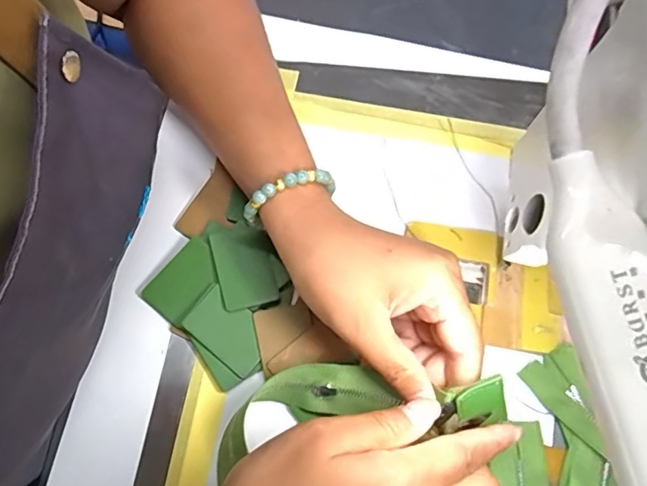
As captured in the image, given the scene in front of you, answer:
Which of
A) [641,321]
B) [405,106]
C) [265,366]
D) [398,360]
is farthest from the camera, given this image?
[405,106]

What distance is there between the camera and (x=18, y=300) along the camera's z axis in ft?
0.577

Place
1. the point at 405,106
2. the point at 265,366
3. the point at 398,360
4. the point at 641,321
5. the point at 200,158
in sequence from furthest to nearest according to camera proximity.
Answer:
1. the point at 405,106
2. the point at 200,158
3. the point at 265,366
4. the point at 398,360
5. the point at 641,321

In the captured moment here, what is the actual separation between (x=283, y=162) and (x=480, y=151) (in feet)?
0.518

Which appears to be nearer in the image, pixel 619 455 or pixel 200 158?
pixel 619 455

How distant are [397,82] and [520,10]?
0.368 ft

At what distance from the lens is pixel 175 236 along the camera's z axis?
33.3 centimetres

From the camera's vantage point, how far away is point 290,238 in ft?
0.900

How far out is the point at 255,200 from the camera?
0.284 meters

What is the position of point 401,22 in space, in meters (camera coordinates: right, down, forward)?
(0.053, -0.161, 0.400)

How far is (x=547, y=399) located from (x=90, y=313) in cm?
26.7

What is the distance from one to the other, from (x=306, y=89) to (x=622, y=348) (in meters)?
0.279

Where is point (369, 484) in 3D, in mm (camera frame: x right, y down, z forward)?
(18, 102, 218)

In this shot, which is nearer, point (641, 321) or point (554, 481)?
point (641, 321)

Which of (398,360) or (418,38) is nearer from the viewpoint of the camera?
(398,360)

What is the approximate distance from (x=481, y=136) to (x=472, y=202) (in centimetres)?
4.9

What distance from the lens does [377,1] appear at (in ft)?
1.324

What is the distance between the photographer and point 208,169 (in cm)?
34.7

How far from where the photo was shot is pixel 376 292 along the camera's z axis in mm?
263

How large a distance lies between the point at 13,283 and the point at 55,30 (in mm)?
101

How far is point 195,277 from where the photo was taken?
31.5 cm

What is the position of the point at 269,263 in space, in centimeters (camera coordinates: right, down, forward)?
(-3.6, 1.4, 32.6)

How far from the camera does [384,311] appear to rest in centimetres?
26.6
